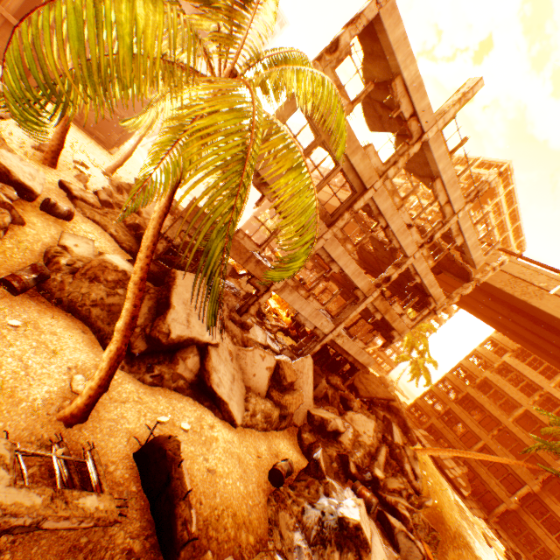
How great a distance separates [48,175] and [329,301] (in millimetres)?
13934

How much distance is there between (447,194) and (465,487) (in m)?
32.1

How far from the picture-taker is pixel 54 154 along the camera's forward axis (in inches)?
503

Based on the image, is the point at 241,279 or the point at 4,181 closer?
the point at 4,181

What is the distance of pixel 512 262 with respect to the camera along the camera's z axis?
967 inches

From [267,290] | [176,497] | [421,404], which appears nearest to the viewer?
[176,497]

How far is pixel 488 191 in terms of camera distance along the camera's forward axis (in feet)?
172

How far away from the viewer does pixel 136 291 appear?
5.47 meters

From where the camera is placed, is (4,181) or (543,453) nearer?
(4,181)

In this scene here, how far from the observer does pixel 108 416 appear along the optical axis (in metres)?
6.23

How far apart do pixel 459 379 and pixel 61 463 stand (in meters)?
49.5

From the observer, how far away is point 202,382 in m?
8.70

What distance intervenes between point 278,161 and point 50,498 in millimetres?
5835

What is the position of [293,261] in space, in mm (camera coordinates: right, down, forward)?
(232, -322, 4797)

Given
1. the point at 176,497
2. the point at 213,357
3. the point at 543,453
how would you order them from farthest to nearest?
the point at 543,453, the point at 213,357, the point at 176,497

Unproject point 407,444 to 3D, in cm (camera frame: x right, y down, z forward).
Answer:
(931, 1199, 2047)

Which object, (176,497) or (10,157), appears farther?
(10,157)

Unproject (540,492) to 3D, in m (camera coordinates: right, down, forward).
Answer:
(29.01, 23.65, 31.20)

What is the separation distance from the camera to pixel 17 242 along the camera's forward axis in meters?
8.11

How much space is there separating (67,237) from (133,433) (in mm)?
7129

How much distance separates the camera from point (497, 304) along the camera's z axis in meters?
27.1

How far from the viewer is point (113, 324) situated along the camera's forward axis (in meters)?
8.20

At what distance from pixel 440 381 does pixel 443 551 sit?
1092 inches
